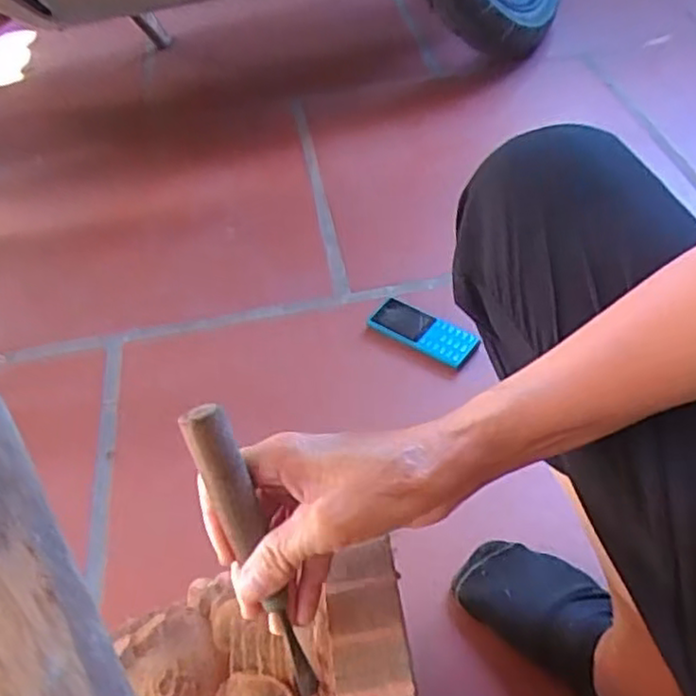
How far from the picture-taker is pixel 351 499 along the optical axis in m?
0.32

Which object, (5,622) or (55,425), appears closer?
(5,622)

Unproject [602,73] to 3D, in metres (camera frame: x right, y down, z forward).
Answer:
(0.420, -0.453, 1.143)

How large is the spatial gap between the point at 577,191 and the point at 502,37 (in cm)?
85.7

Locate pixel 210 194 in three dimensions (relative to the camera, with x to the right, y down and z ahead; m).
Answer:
(-0.203, -0.227, 1.024)

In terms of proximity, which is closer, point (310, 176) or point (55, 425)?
point (55, 425)

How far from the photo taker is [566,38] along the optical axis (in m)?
1.20

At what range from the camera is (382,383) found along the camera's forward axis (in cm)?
78.0

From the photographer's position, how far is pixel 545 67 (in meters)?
1.14

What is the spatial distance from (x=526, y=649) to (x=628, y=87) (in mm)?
941

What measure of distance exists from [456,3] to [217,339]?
663 millimetres

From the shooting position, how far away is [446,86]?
118.2 cm

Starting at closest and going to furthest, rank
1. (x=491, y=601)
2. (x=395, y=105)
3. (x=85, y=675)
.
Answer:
1. (x=85, y=675)
2. (x=491, y=601)
3. (x=395, y=105)

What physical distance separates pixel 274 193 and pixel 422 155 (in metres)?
0.23

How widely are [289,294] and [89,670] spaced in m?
0.76

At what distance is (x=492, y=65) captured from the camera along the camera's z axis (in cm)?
121.1

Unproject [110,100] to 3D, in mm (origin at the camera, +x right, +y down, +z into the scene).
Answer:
(-468, -487, 1363)

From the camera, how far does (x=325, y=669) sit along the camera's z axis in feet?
1.22

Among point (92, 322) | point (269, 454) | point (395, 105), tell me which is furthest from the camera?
point (395, 105)

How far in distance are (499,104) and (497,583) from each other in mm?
800

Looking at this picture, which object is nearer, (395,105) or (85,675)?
(85,675)

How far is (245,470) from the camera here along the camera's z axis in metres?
0.34

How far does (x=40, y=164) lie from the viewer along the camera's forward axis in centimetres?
112.4
